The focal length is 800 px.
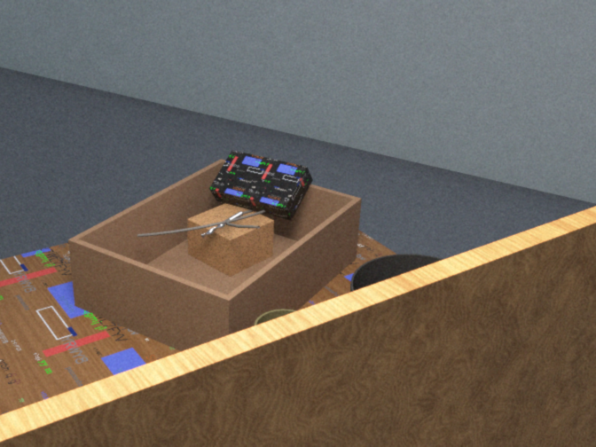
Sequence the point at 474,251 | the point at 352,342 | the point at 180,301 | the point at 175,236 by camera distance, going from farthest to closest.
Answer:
the point at 175,236 > the point at 180,301 > the point at 474,251 > the point at 352,342

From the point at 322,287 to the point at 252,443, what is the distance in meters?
0.82

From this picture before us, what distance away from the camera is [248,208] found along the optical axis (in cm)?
142.1

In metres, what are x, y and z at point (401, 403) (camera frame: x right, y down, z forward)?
(0.079, 0.138, 0.614)

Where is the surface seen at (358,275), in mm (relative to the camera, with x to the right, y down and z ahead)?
(90, 77, 1191)

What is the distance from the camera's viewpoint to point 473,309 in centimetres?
61.9

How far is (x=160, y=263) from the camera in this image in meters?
1.40

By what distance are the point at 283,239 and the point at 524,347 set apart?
0.84m

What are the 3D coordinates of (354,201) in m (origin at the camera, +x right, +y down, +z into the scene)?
(0.097, -0.037, 1.383)

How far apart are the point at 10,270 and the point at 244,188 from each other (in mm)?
425

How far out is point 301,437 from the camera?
0.56m

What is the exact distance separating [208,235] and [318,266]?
0.20 m

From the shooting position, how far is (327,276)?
135.8 centimetres

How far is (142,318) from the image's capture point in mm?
1196

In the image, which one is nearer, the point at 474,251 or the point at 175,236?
the point at 474,251

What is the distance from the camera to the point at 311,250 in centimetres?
127.4

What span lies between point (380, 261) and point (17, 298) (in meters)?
0.59

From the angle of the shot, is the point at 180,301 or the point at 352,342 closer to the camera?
the point at 352,342

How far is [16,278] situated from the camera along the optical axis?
1339mm

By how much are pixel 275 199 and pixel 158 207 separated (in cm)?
20.3

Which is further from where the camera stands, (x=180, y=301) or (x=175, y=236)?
(x=175, y=236)

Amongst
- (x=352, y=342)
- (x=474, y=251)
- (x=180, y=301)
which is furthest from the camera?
(x=180, y=301)

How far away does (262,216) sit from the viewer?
1.42 m
